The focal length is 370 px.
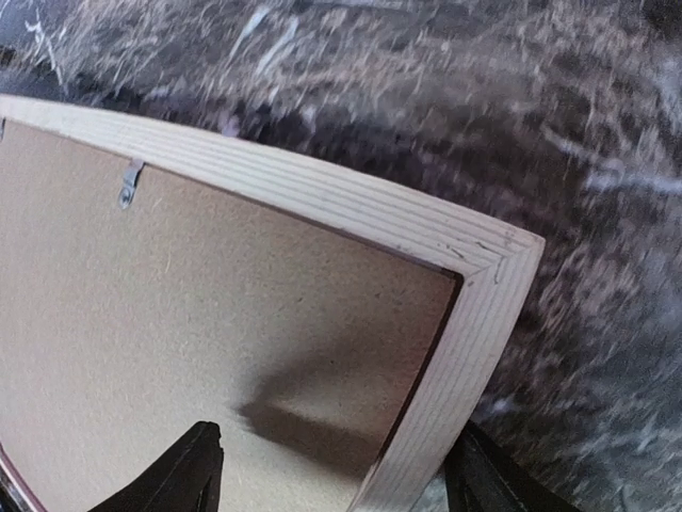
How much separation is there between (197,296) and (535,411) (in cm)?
10.9

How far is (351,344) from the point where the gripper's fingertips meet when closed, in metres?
0.029

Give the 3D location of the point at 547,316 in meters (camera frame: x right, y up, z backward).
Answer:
(0.058, -0.016, -0.086)

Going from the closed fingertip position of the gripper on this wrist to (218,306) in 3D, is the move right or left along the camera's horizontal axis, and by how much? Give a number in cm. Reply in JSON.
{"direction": "left", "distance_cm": 3.5}

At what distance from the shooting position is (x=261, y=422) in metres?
0.106

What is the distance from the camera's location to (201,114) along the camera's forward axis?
0.121 metres

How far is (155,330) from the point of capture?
11.8 cm

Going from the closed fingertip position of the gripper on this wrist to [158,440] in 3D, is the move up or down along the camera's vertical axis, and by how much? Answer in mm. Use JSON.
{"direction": "down", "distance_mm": 20}

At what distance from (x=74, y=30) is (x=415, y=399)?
267 millimetres

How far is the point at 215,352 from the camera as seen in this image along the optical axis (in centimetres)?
11.0

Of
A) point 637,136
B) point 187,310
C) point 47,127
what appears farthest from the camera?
point 47,127

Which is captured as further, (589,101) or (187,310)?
(187,310)

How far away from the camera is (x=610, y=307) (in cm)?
7.9

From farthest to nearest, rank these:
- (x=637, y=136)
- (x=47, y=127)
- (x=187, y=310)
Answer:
1. (x=47, y=127)
2. (x=187, y=310)
3. (x=637, y=136)

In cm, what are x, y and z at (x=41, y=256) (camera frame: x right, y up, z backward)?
(-14.7, 0.0, -14.4)

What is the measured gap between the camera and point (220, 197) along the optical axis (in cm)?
10.9

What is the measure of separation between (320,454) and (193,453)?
40mm

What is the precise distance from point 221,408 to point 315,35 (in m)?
0.126

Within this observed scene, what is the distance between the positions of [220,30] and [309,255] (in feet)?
0.316

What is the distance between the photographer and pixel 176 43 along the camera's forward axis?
0.414ft

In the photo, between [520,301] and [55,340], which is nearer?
[520,301]

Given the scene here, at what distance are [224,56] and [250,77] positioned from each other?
0.018 meters

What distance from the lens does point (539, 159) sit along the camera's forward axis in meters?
0.085

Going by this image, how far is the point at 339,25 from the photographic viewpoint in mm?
102

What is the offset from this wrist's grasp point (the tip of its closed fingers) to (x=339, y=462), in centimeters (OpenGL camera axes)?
(0.2, -1.0, -0.5)

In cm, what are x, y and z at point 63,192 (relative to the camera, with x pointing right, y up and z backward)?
(-12.5, 3.0, -13.7)

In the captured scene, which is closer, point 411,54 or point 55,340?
point 411,54
